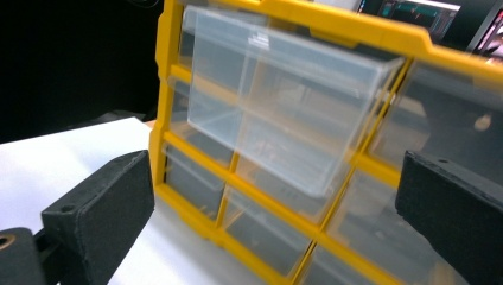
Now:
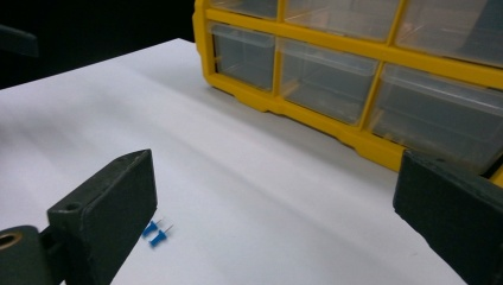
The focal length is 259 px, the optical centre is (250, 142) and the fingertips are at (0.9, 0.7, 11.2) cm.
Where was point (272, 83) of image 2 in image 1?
[216, 215]
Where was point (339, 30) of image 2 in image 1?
[282, 201]
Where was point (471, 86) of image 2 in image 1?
out of view
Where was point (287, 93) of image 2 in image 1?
[229, 224]
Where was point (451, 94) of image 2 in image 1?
out of view
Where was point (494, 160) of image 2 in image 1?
out of view
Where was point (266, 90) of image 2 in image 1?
[210, 215]
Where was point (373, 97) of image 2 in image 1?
[303, 267]
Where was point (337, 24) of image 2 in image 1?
[280, 195]
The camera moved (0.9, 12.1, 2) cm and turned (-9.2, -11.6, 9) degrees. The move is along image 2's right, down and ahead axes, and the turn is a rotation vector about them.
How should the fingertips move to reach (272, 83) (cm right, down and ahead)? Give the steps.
Same point in image 1: (216, 215)
Lens distortion: small
With the camera's turn undone = (216, 215) rotated by (9.2, 11.6, -9) degrees = (277, 172)
Shift in y = 172 − 83 = 89 px
Pixels from centre = 172 − 142 = 30 px
Depth = (focal length × move down − pixels from centre × move ahead) ÷ shift = (259 × 12.1 − 30 × 2) ÷ 89 = (3133.9 − 60) ÷ 89 = 3073.9 ÷ 89 = 34.5 cm
Right of the camera = (x − centre x) × depth ÷ focal length = (272 − 250) × 34.5 ÷ 259 = 2.9 cm
Down from the camera = (y − centre y) × depth ÷ focal length = (83 − 142) × 34.5 ÷ 259 = -7.9 cm
From the fingertips = (right, down, depth) − fingertips = (2.9, -7.9, 34.5) − (0.9, 0.7, 11.2) = (2.0, -8.6, 23.3) cm
Between the fingers? no
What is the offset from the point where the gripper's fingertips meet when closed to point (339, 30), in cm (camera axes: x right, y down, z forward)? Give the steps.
Same point in image 1: (282, 201)
Lens distortion: small
With the camera's turn undone = (282, 201) rotated by (9.2, 11.6, -9) degrees = (342, 150)
Shift in y = 150 − 30 = 120 px
Pixels from centre = 150 − 142 = 8 px
Depth = (focal length × move down − pixels from centre × move ahead) ÷ shift = (259 × 12.1 − 8 × 2) ÷ 120 = (3133.9 − 16) ÷ 120 = 3117.9 ÷ 120 = 26.0 cm
Right of the camera = (x − centre x) × depth ÷ focal length = (339 − 250) × 26.0 ÷ 259 = 8.9 cm
Down from the camera = (y − centre y) × depth ÷ focal length = (30 − 142) × 26.0 ÷ 259 = -11.2 cm
From the fingertips = (right, down, depth) − fingertips = (8.9, -11.2, 26.0) − (0.9, 0.7, 11.2) = (8.0, -11.9, 14.8) cm
Between the fingers? no
